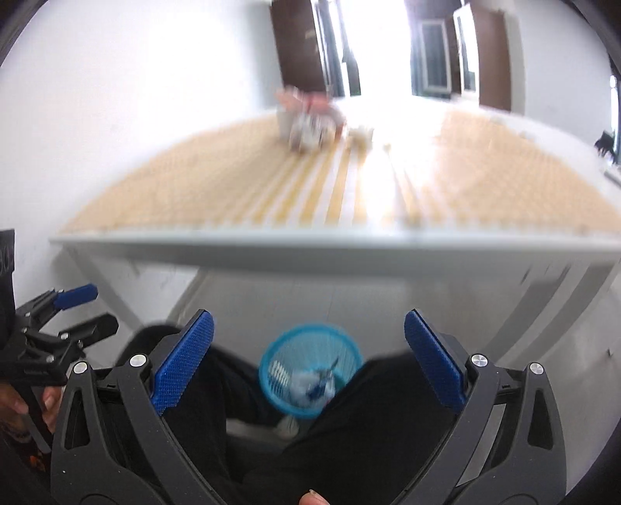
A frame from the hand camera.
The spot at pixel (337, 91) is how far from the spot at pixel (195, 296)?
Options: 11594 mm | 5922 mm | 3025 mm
3025 mm
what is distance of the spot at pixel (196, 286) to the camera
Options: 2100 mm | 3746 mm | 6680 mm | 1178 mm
1178 mm
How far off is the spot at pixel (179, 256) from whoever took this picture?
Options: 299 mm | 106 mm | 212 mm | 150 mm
212 mm
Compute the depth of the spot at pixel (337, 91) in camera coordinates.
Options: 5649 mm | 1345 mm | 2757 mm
2757 mm
